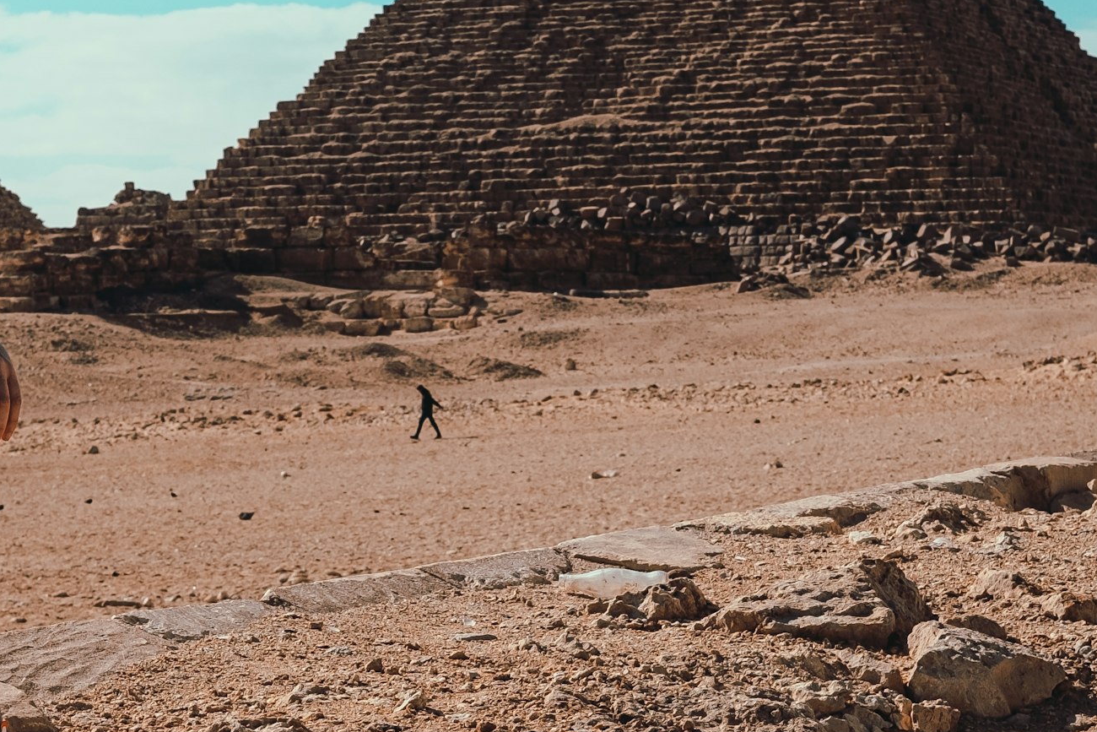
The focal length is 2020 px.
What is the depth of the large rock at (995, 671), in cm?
419.5
